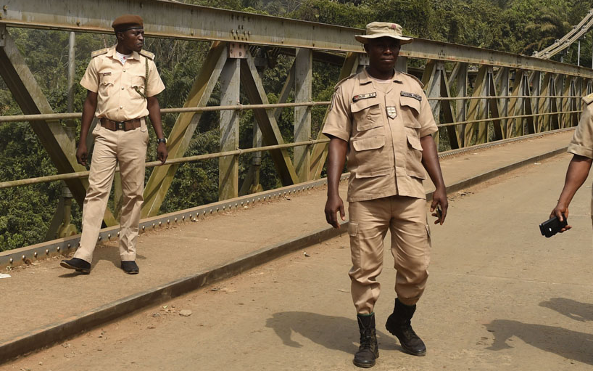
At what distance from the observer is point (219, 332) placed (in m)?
5.68

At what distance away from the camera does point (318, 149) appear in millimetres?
12669

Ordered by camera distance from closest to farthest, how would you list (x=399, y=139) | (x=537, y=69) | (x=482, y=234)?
(x=399, y=139)
(x=482, y=234)
(x=537, y=69)

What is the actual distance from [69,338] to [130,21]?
90.7 inches

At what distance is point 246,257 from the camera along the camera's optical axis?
7.40m

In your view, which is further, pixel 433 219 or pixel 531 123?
pixel 531 123

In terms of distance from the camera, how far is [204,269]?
691 centimetres

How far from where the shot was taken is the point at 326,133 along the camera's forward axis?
5083 mm

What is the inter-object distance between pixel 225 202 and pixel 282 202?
105 centimetres

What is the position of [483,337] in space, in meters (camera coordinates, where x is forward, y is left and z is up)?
(5.65, -1.09, -0.88)

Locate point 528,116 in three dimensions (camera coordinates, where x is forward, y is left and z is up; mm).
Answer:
(24309, -5818, 1730)

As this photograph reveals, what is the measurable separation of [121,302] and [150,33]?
3379 millimetres

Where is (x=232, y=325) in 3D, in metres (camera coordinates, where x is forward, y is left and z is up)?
(5.85, 0.38, -0.84)

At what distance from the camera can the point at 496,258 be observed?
8.23 m

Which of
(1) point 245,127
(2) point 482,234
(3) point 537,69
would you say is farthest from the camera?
(1) point 245,127

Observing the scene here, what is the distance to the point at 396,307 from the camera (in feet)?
17.3

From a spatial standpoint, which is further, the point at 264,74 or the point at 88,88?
the point at 264,74

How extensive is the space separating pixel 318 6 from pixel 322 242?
32.7 m

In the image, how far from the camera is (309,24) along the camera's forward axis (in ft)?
37.8

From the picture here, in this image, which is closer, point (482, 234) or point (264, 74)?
point (482, 234)

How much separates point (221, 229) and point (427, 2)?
34.1 m

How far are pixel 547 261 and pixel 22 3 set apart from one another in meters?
4.63

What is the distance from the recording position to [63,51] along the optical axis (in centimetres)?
6151
